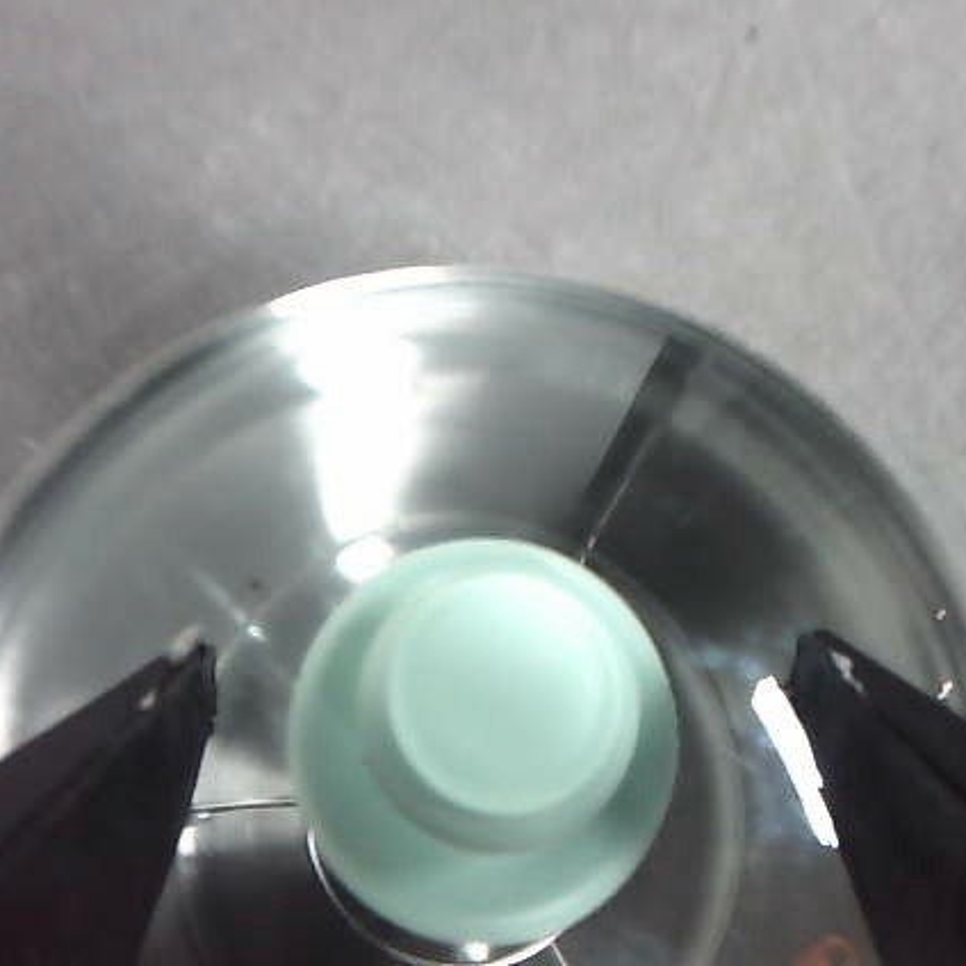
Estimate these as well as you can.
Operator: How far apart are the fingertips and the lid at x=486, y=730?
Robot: 0.016 m
